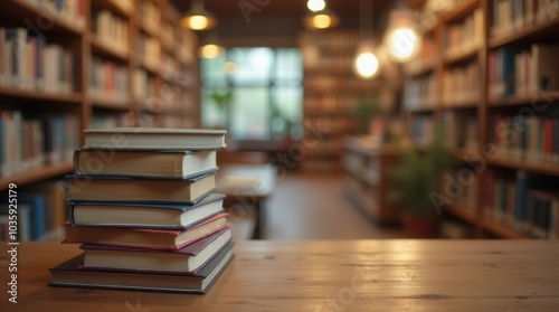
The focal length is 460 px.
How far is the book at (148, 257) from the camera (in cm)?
70.8
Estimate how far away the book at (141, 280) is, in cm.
70.6
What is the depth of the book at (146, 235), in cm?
71.0
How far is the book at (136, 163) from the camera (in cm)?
71.2
